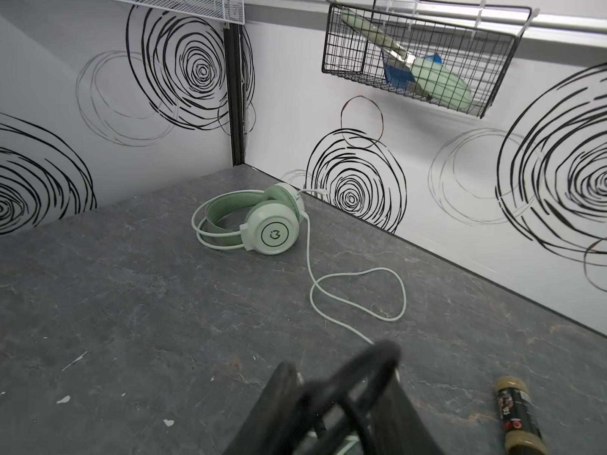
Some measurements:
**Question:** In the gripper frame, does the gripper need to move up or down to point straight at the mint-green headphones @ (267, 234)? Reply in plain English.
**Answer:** In the gripper's own frame, the vertical direction toward the mint-green headphones @ (267, 234) is down.

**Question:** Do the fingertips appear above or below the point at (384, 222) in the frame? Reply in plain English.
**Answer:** The fingertips appear below the point at (384, 222) in the frame.

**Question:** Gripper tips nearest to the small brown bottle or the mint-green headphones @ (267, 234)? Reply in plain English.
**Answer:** Given the small brown bottle and the mint-green headphones @ (267, 234), the closer one to the gripper is the small brown bottle.

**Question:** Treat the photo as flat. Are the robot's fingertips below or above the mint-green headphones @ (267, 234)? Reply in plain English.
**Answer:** The robot's fingertips appear below the mint-green headphones @ (267, 234) in the photo.

